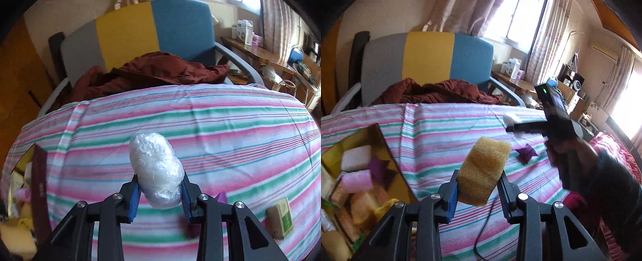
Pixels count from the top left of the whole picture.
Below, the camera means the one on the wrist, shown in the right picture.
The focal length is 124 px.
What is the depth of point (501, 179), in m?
0.101
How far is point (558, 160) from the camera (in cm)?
19.4
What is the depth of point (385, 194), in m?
0.173
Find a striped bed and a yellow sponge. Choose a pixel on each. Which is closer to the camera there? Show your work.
Striped bed: at (461, 124), depth ≈ 40.1 cm
Yellow sponge: at (485, 171), depth ≈ 10.7 cm
Depths: 10.7 < 40.1
Answer: yellow sponge
